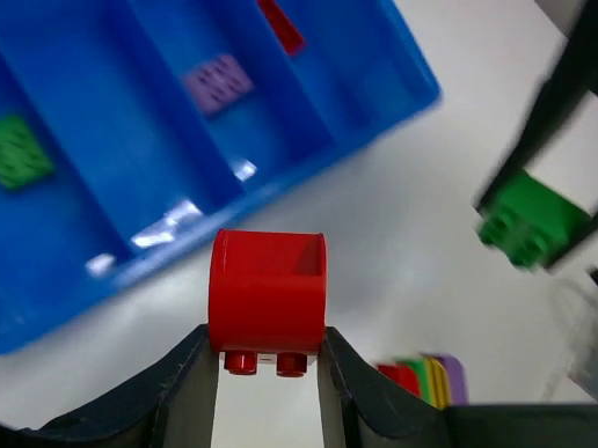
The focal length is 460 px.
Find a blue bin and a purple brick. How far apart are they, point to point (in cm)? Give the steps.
Blue bin: pixel (151, 174), depth ≈ 33.7 cm
Purple brick: pixel (216, 83), depth ≈ 34.1 cm
Offset across the image ≈ 8.4 cm
Depth offset = 34.1 − 33.7 = 0.4 cm
Distance = √(offset across the image² + depth offset²) = √(8.4² + 0.4²) = 8.4 cm
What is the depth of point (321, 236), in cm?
14.0
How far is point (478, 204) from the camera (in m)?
0.205
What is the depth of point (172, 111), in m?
0.331
